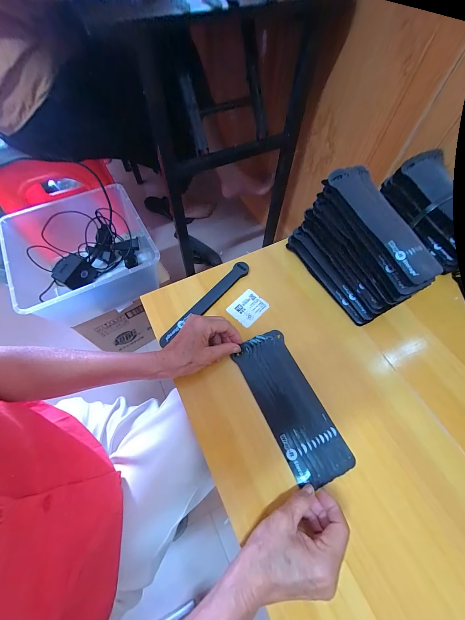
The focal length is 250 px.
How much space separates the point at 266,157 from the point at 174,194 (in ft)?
1.698

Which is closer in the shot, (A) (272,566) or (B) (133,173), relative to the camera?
(A) (272,566)

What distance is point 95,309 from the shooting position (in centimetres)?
61.8

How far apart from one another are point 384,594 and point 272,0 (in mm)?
905

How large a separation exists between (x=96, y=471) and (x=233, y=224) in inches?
45.36

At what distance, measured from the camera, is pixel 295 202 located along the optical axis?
0.928 meters

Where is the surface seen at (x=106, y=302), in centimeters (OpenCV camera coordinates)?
(-32.0, -1.9, 62.3)

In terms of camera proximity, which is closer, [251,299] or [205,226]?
[251,299]

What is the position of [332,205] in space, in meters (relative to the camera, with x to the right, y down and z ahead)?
(0.153, -0.160, 0.376)

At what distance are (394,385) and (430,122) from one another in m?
0.512

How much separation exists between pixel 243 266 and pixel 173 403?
0.251m

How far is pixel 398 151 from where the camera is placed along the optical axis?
0.532 m

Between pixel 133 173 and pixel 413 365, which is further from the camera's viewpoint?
pixel 133 173

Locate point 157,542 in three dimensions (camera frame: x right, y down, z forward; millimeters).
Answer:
(-96, 299, 315)

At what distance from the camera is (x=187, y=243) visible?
1.147 m

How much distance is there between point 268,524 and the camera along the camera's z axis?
0.249 m

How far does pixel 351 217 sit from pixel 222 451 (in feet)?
1.222

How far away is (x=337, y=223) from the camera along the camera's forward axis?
384 mm

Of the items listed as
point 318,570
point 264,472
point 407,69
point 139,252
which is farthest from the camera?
point 139,252

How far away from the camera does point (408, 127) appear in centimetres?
50.5

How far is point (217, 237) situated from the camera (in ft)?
4.193

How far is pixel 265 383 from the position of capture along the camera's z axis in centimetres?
34.9

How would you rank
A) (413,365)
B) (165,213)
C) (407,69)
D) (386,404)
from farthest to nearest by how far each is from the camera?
(165,213)
(407,69)
(413,365)
(386,404)
